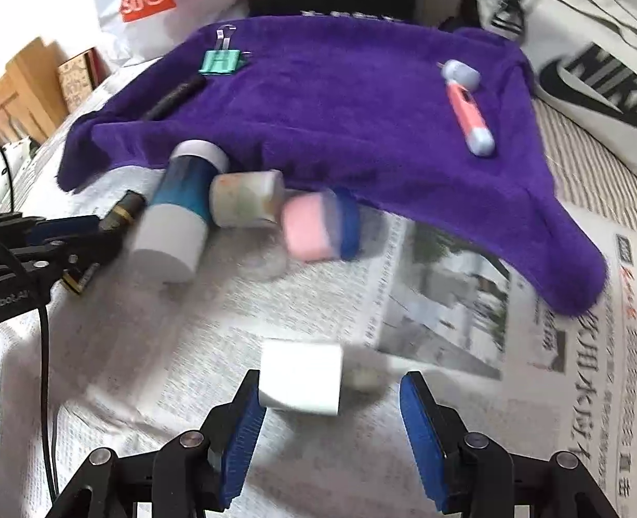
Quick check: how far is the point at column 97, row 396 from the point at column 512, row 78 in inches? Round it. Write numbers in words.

Fourteen inches.

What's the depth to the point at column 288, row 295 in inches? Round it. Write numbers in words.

Six inches.

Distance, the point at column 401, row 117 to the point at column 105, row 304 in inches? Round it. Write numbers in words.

Nine inches.

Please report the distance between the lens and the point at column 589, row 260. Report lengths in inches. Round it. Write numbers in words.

Four inches.

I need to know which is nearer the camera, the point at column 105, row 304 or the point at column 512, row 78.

The point at column 105, row 304.

